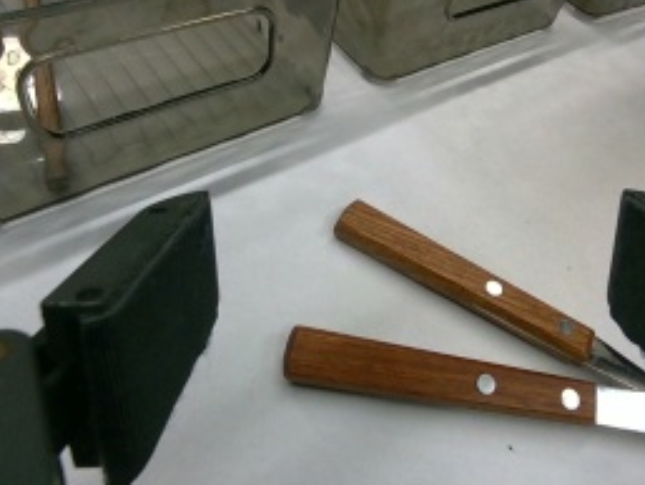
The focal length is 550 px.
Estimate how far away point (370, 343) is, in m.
0.170
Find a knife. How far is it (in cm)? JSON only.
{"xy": [332, 360], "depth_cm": 16.5}
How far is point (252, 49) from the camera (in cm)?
21.2
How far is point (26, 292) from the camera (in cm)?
17.1
